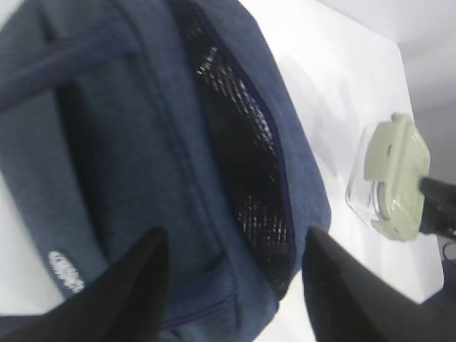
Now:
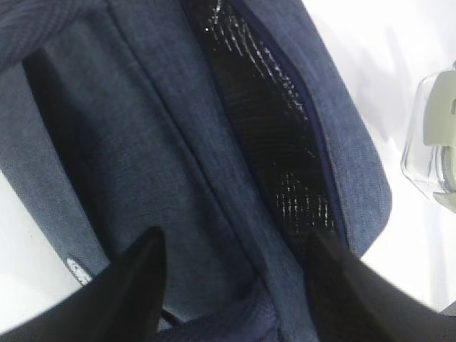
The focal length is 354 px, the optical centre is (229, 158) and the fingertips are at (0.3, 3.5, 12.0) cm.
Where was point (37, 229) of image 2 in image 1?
[23, 226]
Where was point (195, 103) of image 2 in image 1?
[190, 124]
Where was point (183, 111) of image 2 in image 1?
[182, 128]
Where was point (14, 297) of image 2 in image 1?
out of view
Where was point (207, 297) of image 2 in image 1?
[184, 271]
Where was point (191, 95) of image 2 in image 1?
[188, 117]
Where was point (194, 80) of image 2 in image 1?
[191, 107]
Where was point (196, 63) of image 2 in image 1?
[192, 95]
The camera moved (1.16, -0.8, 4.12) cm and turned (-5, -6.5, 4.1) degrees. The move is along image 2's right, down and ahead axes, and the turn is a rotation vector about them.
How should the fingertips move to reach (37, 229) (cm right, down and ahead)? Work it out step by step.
Match in image 1: (23, 226)
Lens distortion: small
Without the rotation = (23, 226) rotated by (5, 6.5, -4.1) degrees = (80, 204)
Shift in x = 80 − 37 = 43 px
Pixels from centre = 80 − 229 = -149 px
Depth = (focal length × move right − pixels from centre × move ahead) / shift = (354 × 1.16 − (-149) × 4.12) / 43 = (410.64 − (-613.88)) / 43 = 1024.52 / 43 = 23.8 cm
Right of the camera ≈ -12.8 cm
Down from the camera ≈ 4.7 cm
From the fingertips = (right, down, depth) − fingertips = (-12.8, 4.7, 23.8) − (0.3, 3.5, 12.0) = (-13.1, 1.2, 11.8) cm
Between the fingers? no
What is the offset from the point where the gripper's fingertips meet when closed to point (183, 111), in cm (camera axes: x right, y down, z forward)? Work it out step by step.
Match in image 1: (182, 128)
Lens distortion: small
Without the rotation = (182, 128) rotated by (5, 6.5, -4.1) degrees = (219, 99)
Shift in x = 219 − 183 = 36 px
Pixels from centre = 219 − 229 = -10 px
Depth = (focal length × move right − pixels from centre × move ahead) / shift = (354 × 1.16 − (-10) × 4.12) / 36 = (410.64 − (-41.2)) / 36 = 451.84 / 36 = 12.6 cm
Right of the camera = (x − centre x) × depth / focal length = (183 − 229) × 12.6 / 354 = -1.6 cm
Down from the camera = (y − centre y) × depth / focal length = (111 − 158) × 12.6 / 354 = -1.7 cm
From the fingertips = (right, down, depth) − fingertips = (-1.6, -1.7, 12.6) − (0.3, 3.5, 12.0) = (-1.9, -5.2, 0.6) cm
Between the fingers? no
